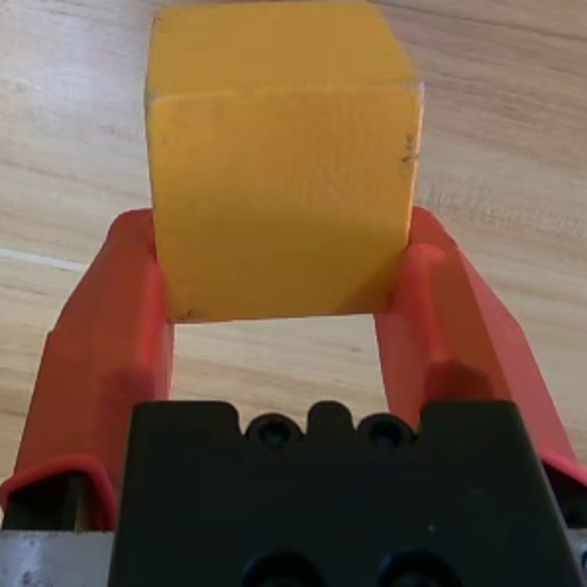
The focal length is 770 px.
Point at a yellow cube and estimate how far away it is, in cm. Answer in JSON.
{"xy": [283, 106], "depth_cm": 11.1}
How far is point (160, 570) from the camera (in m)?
0.066
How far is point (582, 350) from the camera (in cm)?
25.9
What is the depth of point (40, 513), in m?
0.087
